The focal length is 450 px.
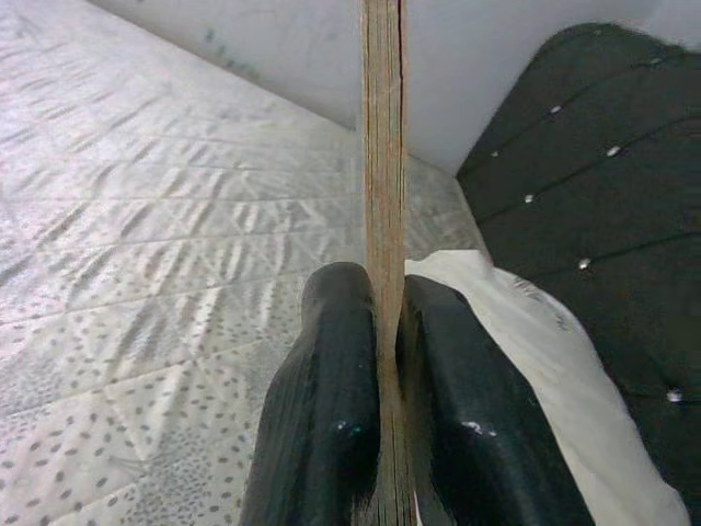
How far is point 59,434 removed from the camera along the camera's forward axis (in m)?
0.383

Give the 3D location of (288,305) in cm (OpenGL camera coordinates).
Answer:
(-9.7, -6.2, -63.6)

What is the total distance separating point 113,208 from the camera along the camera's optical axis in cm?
61.8

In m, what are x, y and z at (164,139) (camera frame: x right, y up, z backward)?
(-0.352, 0.225, -0.815)

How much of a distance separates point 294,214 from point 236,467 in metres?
0.487

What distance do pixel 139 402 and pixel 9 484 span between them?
111 millimetres

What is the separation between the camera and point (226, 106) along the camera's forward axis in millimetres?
1044

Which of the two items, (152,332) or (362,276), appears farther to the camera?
(152,332)

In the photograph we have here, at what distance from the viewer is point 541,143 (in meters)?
1.046

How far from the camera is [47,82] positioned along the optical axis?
78.1 centimetres

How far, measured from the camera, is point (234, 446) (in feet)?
1.459

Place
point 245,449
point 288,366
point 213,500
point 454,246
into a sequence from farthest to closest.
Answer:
point 454,246
point 245,449
point 213,500
point 288,366

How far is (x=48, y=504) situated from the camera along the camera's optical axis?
344 mm

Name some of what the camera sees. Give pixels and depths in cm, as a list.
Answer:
- book (382, 164): 9.4 cm

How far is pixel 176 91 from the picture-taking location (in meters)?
0.985

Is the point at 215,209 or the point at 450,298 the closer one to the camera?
the point at 450,298

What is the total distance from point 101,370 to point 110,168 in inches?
14.62

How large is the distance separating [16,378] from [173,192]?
37.7 cm
